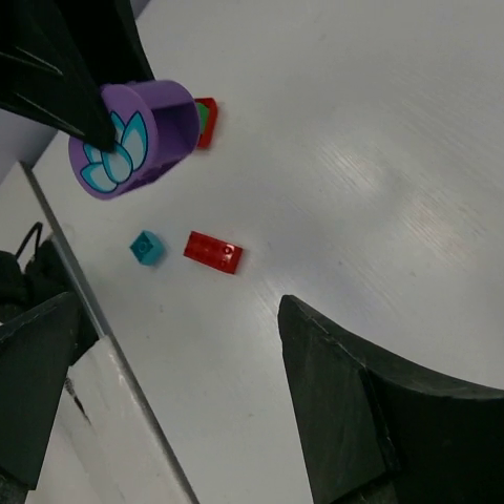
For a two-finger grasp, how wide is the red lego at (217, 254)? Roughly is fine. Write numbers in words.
three centimetres
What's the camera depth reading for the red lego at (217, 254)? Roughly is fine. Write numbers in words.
forty-six centimetres
